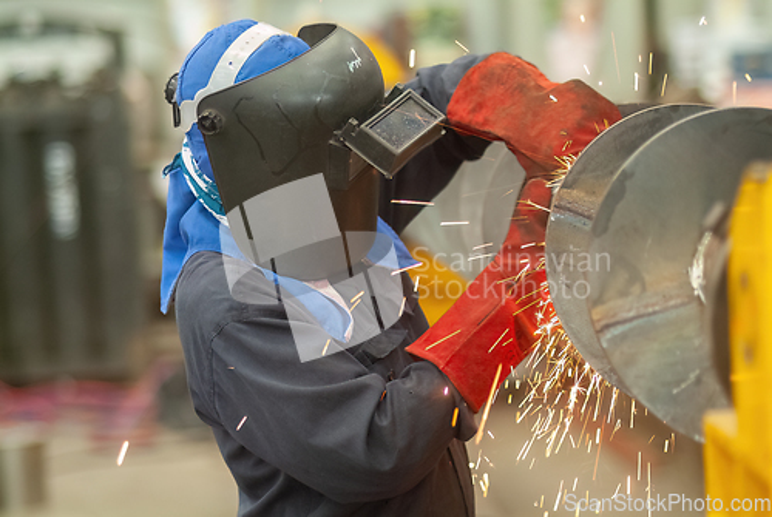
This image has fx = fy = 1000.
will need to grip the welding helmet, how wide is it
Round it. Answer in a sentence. The welding helmet is approximately 0.3 m in width.
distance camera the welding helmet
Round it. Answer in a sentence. The estimated depth of the welding helmet from the camera is 1.3 m.
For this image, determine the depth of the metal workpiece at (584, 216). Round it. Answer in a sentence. From the viewpoint of this photo, the metal workpiece at (584, 216) is 1.2 m away.
